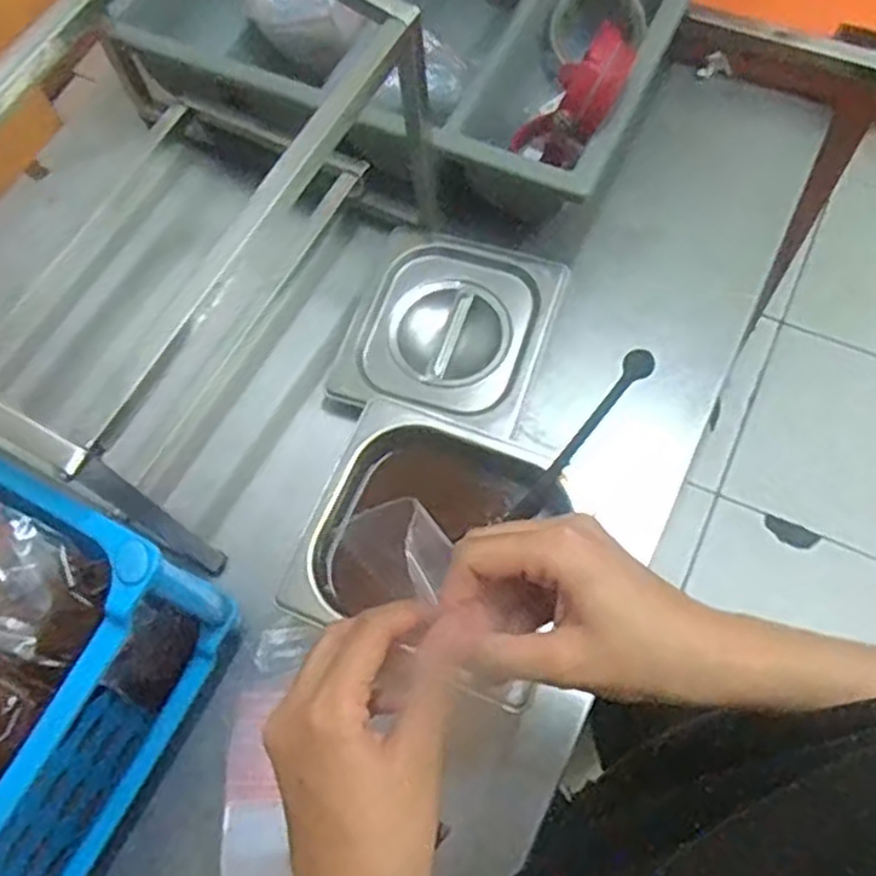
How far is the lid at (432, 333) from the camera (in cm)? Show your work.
Opposite edges: (354, 312), (537, 361)
True size ≈ 16.0 cm
Apparent size = √((537 - 354)² + (361 - 312)²) = 189 px
Focal length ≈ 790 px
Distance = focal length · true size / apparent size = 790 · 16.0 / 189 = 66.9 cm
